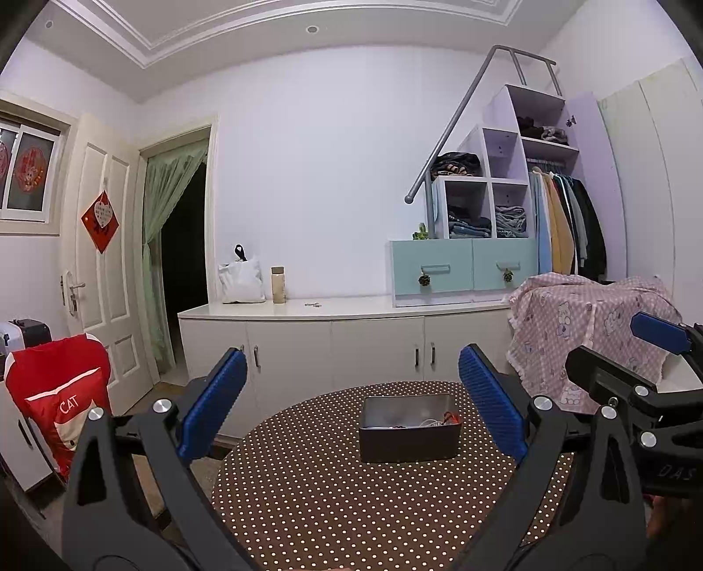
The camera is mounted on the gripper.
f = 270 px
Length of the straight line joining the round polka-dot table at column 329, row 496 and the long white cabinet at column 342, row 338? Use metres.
Around 0.816 m.
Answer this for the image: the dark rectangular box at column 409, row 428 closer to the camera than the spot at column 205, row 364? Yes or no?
Yes
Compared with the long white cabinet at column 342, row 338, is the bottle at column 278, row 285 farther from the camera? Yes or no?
Yes
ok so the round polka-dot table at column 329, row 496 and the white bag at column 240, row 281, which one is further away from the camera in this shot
The white bag is further away.
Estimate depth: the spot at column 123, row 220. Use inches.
Its depth is about 57.9 in.
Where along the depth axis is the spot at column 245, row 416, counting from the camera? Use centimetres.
110.7 cm.
